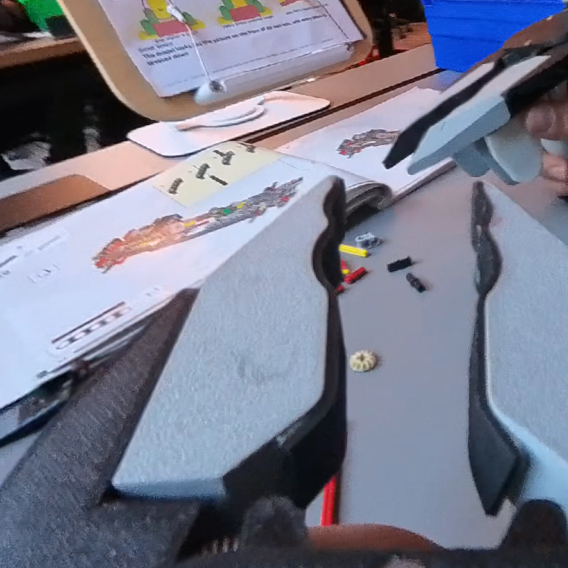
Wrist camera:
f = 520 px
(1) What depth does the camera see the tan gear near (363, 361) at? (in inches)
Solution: It's about 10.0 inches away.
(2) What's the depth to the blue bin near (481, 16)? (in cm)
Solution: It's 59.3 centimeters away.
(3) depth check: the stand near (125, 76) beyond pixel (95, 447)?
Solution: Yep
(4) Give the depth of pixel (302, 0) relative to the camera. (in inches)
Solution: Roughly 23.5 inches.
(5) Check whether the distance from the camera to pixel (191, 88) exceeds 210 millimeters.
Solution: Yep
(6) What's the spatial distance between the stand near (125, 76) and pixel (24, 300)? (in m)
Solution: Around 0.229 meters.
